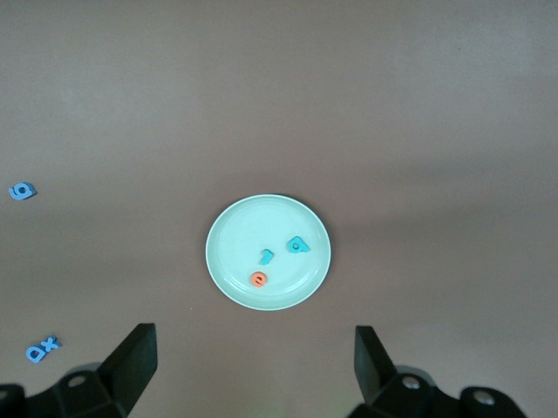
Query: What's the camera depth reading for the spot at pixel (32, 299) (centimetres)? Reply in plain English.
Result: Approximately 58.2 centimetres.
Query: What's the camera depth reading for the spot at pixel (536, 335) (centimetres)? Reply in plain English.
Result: Approximately 60.5 centimetres.
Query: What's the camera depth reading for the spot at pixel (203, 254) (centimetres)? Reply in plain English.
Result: Approximately 56.3 centimetres.
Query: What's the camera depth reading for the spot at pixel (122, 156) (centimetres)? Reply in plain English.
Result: Approximately 51.9 centimetres.
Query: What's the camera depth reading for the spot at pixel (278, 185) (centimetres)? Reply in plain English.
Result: Approximately 53.2 centimetres.
